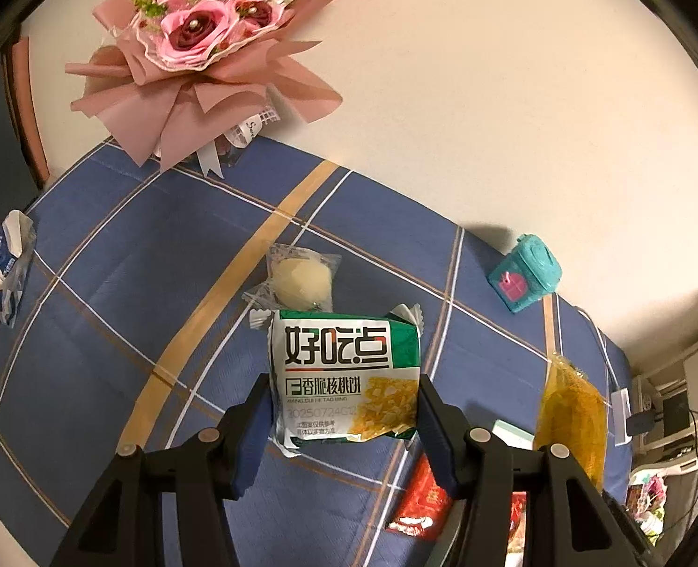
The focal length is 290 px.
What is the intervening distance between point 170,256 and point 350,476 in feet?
0.940

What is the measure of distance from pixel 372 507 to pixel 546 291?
1.080ft

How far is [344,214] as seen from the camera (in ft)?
1.220

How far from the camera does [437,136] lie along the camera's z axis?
0.350 meters

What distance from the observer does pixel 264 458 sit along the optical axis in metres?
0.201

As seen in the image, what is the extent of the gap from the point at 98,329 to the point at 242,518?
0.226 metres

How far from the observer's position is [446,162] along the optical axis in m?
0.374

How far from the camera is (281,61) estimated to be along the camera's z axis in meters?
0.235

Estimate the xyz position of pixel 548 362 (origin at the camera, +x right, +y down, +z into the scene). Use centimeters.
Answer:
(30.6, 11.3, 34.9)

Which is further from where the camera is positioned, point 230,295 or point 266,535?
point 230,295

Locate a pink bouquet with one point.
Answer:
(193, 55)

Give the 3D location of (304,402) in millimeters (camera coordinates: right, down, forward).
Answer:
(-16, 44, 99)

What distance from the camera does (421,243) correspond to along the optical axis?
38.5cm

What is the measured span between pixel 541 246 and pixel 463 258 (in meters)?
0.122

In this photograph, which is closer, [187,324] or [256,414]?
[256,414]

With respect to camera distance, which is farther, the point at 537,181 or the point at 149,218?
the point at 537,181

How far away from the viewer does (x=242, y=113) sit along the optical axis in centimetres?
21.4

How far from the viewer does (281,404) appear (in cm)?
9.8
